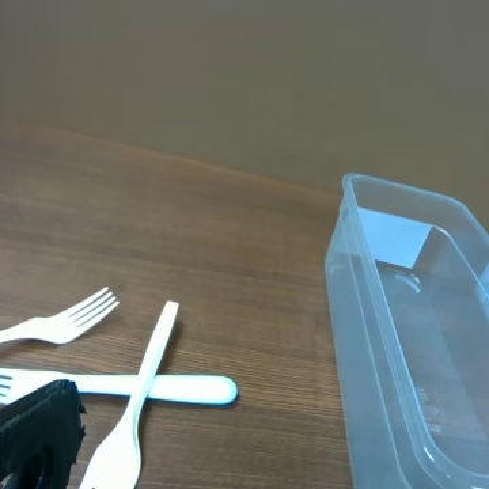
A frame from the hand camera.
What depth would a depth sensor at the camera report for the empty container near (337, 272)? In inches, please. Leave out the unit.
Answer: 16.0
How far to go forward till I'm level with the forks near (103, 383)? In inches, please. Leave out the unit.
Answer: 5.4
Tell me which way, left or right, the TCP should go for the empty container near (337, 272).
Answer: right
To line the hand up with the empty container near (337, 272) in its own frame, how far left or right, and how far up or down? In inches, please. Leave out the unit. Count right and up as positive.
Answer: (1.5, -5.1)
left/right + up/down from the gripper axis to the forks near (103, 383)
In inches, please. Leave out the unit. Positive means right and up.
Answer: (-4.7, -4.9)
